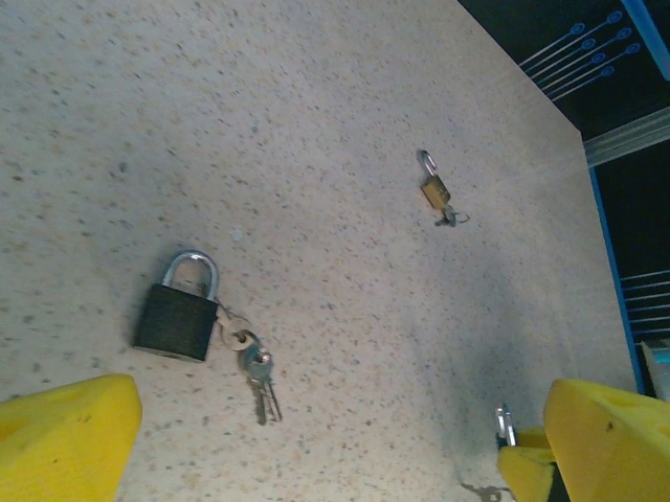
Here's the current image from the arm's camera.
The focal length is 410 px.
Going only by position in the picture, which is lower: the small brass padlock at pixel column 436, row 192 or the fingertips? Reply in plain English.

In the picture, the fingertips appear lower than the small brass padlock at pixel column 436, row 192.

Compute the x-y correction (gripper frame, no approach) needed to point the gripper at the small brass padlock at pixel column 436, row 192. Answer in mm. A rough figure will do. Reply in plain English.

It's 81 mm to the right and 43 mm down in the gripper's frame.

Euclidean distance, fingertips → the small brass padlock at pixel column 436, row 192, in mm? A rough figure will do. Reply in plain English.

285 mm.

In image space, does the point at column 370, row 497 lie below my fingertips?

Yes.

